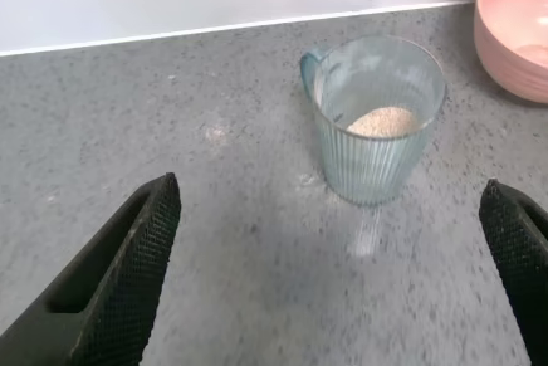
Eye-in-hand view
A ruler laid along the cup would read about 11.4 centimetres.
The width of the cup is 8.1 centimetres.
